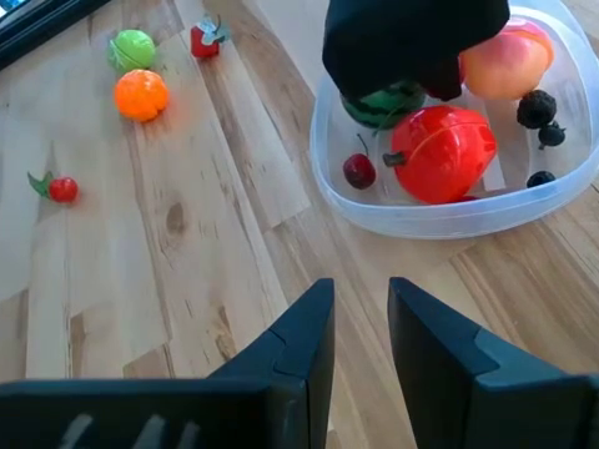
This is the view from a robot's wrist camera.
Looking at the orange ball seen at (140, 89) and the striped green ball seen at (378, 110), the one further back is the orange ball.
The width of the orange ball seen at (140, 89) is 52 millimetres.
